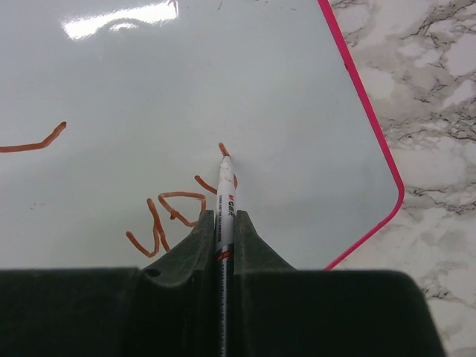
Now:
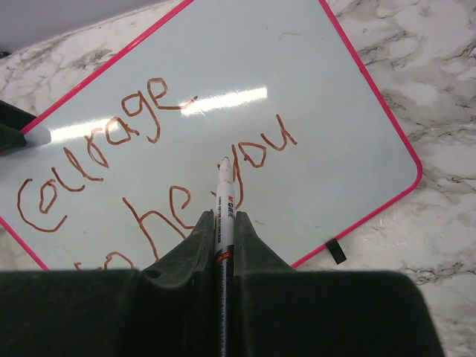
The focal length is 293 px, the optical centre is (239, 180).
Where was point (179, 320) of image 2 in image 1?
on the gripper
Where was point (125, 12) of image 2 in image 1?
out of view
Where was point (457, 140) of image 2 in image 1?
[418, 143]
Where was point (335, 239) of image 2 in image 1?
hidden
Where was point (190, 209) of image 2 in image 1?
hidden
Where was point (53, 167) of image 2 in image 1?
out of view
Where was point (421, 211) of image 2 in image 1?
[385, 234]
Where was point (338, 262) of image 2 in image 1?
hidden
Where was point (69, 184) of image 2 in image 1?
out of view
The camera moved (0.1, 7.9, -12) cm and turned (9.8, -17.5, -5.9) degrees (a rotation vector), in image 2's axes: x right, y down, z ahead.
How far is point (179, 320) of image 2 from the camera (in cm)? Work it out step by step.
In image 1: it moves with the camera, so can't triangulate
Depth by eye ≈ 3.4 cm
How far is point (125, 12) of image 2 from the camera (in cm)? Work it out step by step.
In image 1: out of view, so can't triangulate
Depth by eye ≈ 57.8 cm
